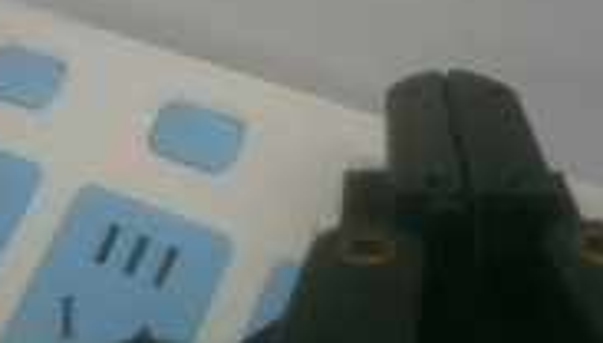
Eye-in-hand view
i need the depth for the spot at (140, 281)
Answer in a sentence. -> That's 13.9cm.
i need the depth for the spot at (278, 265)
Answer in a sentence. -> That's 13.5cm.
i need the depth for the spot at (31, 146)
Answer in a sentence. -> That's 15.1cm.
